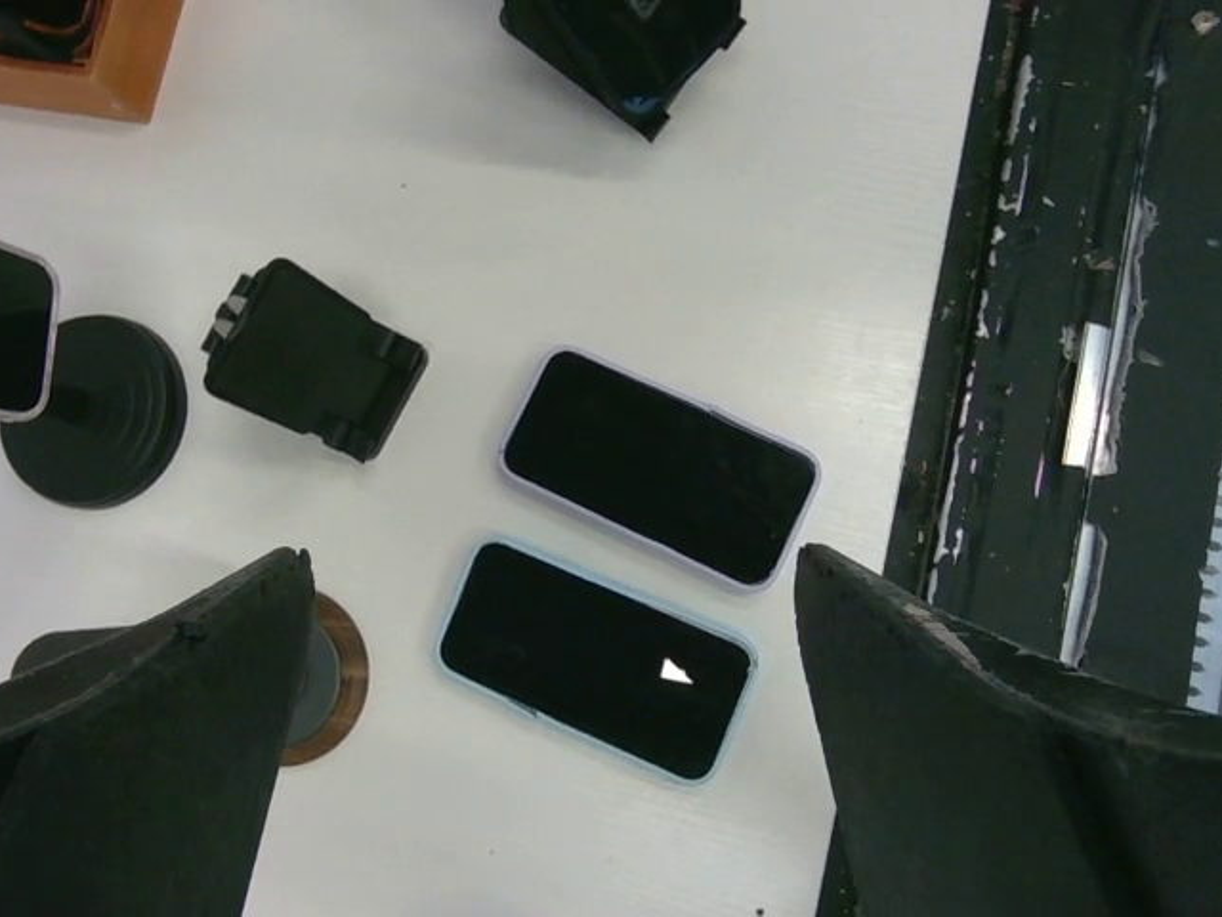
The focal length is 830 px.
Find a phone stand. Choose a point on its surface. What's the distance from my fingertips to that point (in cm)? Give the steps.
Where the fingertips would meet: pixel (550, 564), depth ≈ 14.9 cm
Phone stand: pixel (90, 453), depth ≈ 45.8 cm
Forward = object depth − fingertip depth = 45.8 − 14.9 = 30.9 cm
Right of the fingertips ≈ -26.1 cm
Down from the fingertips ≈ -2.3 cm
Straight-line distance = √(forward² + right² + down²) = √(30.9² + (-26.1)² + (-2.3)²) = 40.5 cm
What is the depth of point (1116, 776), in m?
0.063
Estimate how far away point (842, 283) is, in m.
0.415
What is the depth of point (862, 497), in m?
0.401
